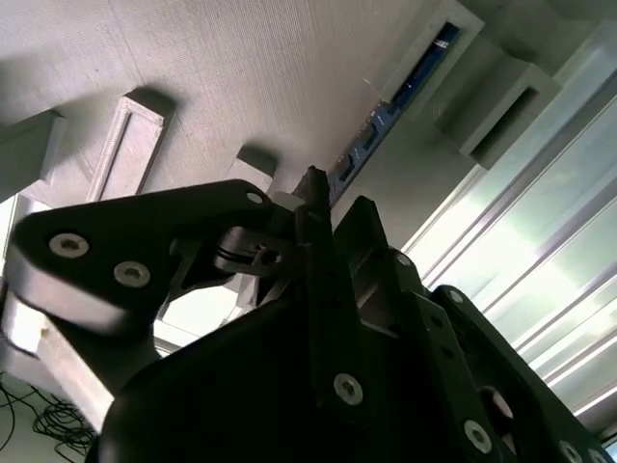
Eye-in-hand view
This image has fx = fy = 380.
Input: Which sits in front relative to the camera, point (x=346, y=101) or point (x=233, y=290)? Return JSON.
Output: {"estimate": "point (x=346, y=101)"}
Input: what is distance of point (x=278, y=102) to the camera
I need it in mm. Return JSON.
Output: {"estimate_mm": 151}
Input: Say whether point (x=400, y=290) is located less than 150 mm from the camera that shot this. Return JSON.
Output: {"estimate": true}
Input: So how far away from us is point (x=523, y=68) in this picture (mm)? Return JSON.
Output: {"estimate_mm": 123}
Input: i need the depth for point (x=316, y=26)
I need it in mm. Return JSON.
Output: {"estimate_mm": 137}
